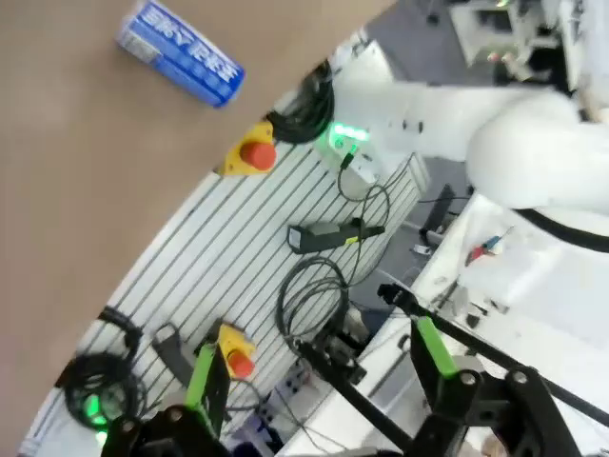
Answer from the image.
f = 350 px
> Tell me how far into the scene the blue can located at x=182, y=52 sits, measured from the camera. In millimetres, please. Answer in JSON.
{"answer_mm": 269}
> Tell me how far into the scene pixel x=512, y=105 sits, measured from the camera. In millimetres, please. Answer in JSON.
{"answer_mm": 346}
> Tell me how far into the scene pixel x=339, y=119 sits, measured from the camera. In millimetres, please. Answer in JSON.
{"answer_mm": 572}
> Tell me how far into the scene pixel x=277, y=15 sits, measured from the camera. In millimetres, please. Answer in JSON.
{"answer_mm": 356}
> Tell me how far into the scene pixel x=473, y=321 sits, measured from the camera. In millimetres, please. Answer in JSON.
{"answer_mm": 1070}
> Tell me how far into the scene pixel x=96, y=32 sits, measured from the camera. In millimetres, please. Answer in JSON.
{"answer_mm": 248}
